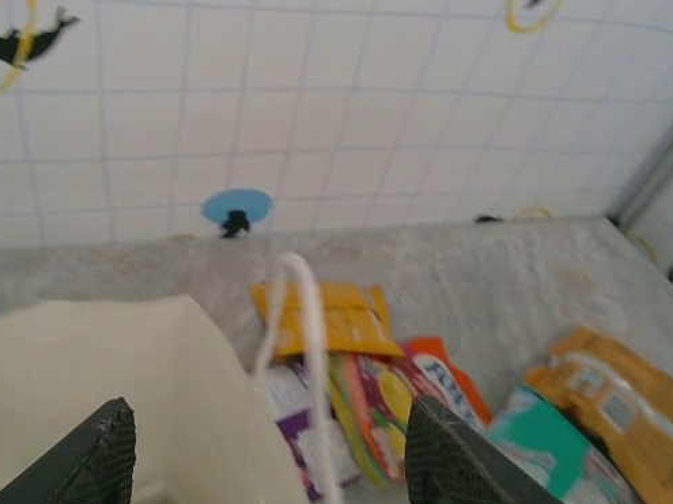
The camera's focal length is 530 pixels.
After mirroring the image top-to-bottom, is the paper bag at [33, 362] on the left or right side?
=> left
Which vertical line of a 3x3 composition grid lies farther from the paper bag at [33, 362]: right or left?
=> right
